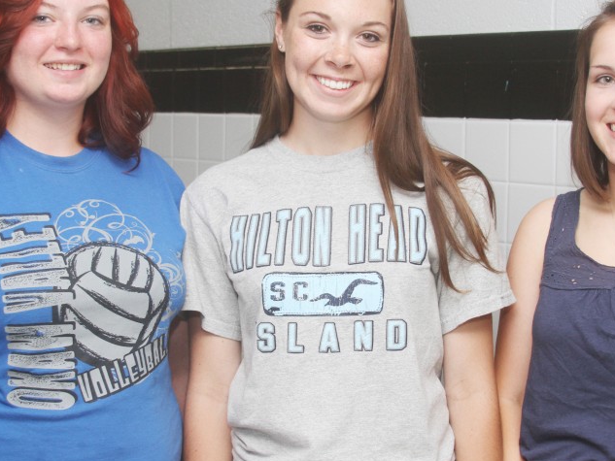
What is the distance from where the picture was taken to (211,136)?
9.50 feet

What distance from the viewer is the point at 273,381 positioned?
145 cm

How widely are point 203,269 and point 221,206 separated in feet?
0.38

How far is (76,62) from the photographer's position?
5.13 feet

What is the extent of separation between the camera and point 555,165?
2020mm

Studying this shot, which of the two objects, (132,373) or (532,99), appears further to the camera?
(532,99)

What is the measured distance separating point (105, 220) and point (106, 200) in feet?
0.16

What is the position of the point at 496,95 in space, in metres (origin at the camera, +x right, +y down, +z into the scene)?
(0.46, -0.33, 2.11)

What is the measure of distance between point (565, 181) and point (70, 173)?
110cm

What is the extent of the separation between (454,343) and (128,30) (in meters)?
0.85

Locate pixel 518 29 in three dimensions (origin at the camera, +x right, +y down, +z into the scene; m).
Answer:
(0.50, -0.47, 2.06)

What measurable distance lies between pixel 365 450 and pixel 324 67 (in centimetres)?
64

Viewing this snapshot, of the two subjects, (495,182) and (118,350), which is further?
(495,182)

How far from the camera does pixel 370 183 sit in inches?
60.3

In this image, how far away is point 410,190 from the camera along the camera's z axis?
1.52 m

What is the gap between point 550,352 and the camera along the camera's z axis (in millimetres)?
1468

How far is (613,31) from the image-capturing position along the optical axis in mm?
1449

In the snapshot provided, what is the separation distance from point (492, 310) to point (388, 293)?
0.19 meters

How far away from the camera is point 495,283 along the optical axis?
149 centimetres

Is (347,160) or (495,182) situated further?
(495,182)

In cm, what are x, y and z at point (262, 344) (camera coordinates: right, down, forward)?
(-7, 19, 146)
